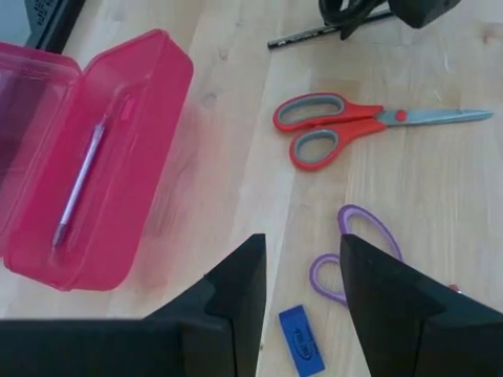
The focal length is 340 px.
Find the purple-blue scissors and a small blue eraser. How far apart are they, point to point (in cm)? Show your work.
Purple-blue scissors: at (349, 211), depth ≈ 28.4 cm
Small blue eraser: at (300, 339), depth ≈ 25.9 cm
Offset in the image plane ≈ 10.6 cm
Depth offset = 28.4 − 25.9 = 2.5 cm
Straight-line distance = √(offset in the image plane² + depth offset²) = √(10.6² + 2.5²) = 10.9 cm
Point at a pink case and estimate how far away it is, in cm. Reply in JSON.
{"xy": [23, 106], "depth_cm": 36.0}
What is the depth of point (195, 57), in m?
0.367
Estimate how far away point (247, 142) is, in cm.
32.5
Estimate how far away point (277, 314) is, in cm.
27.3
